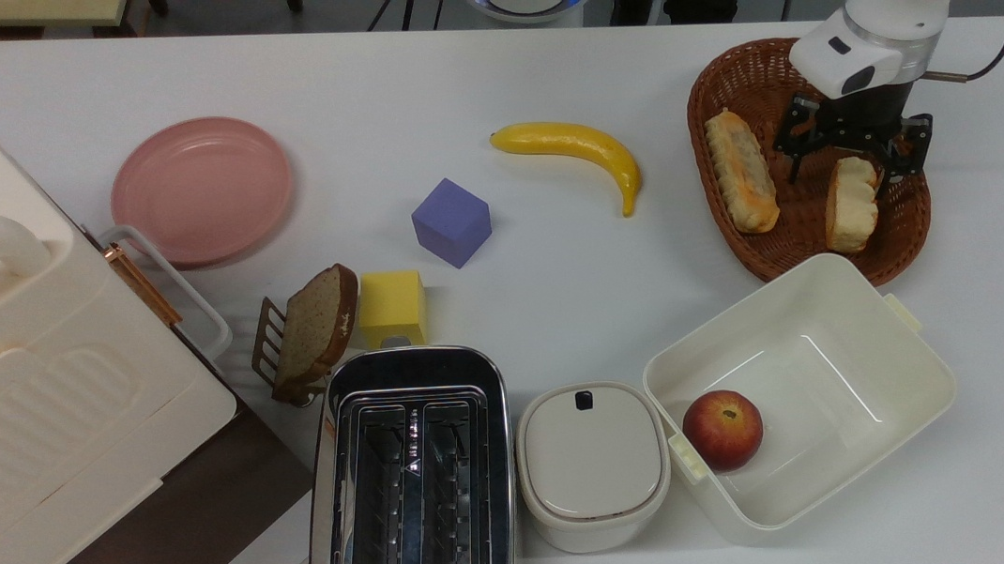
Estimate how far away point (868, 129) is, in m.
0.83
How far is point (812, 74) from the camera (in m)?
0.74
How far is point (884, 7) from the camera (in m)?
0.70
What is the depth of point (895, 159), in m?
0.87
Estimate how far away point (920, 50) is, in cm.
72.9
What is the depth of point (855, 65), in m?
0.72
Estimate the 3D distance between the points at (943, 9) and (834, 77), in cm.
10.4
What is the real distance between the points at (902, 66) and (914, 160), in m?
0.14
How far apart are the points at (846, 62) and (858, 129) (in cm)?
12.4
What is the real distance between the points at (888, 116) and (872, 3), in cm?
12.3
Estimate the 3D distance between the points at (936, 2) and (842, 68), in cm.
8.8
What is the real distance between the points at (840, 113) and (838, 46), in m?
0.08
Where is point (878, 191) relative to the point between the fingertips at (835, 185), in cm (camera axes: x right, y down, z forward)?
4.1, 1.0, -1.8
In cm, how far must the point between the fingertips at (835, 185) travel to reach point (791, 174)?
5.1
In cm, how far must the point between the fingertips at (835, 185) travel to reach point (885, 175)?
5.8
